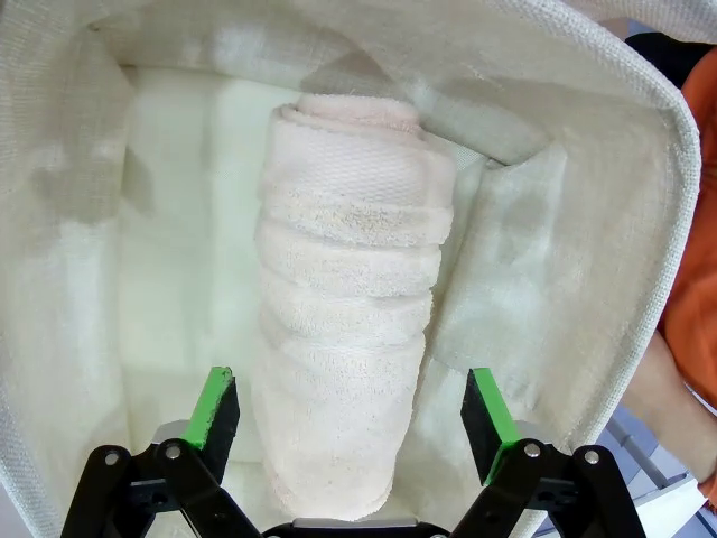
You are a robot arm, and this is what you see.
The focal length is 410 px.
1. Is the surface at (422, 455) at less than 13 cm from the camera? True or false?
false
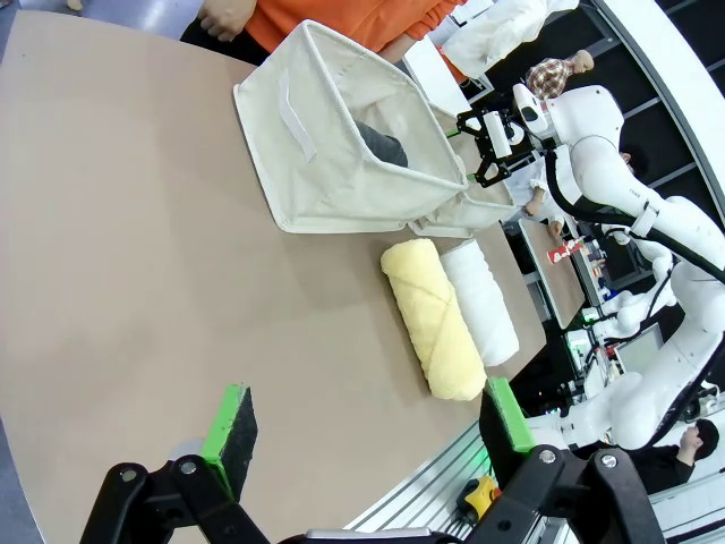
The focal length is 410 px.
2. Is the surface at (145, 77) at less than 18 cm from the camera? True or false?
false
